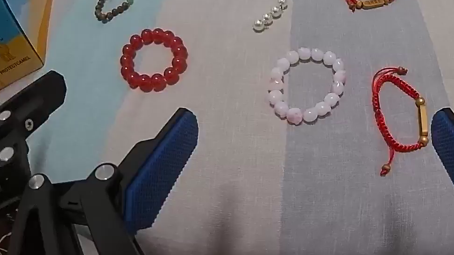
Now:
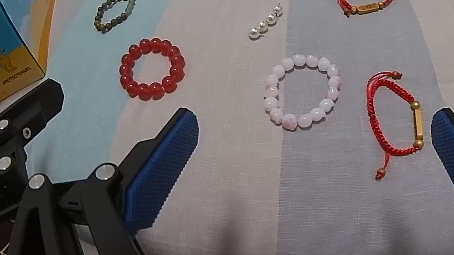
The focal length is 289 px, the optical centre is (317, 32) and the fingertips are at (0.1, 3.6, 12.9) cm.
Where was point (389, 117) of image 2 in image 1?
[394, 112]
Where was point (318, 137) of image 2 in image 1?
[321, 131]
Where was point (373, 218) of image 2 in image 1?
[375, 214]
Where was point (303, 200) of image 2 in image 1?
[304, 196]
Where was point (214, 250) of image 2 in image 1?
[212, 246]
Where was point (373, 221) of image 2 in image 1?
[376, 218]
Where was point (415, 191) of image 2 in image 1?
[418, 188]
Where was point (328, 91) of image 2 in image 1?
[333, 85]
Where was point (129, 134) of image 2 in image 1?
[130, 127]
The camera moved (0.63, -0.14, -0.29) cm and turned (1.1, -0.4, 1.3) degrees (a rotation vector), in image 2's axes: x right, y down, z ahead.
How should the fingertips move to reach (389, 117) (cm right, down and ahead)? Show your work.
In image 1: (394, 112)
Lens distortion: small
Corrected for the turn = (394, 112) rotated by (-1.1, 0.4, -1.3) degrees = (398, 116)
Shift in x = 398 − 389 = 9 px, too small to triangulate
Depth ≈ 23.0 cm
Right of the camera ≈ 6.0 cm
Down from the camera ≈ 7.1 cm
Offset = (right, down, depth) − fingertips = (6.0, 7.1, 23.0) − (0.1, 3.6, 12.9) = (5.9, 3.5, 10.1) cm
Between the fingers? no
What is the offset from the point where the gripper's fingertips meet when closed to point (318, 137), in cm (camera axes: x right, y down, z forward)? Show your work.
In image 1: (321, 131)
Lens distortion: small
Corrected for the turn = (321, 131) rotated by (-1.1, 0.4, -1.3) degrees = (325, 137)
Shift in x = 325 − 318 = 7 px, too small to triangulate
Depth ≈ 21.4 cm
Right of the camera ≈ 0.1 cm
Down from the camera ≈ 8.2 cm
Offset = (right, down, depth) − fingertips = (0.1, 8.2, 21.4) − (0.1, 3.6, 12.9) = (0.0, 4.6, 8.5) cm
Between the fingers? no
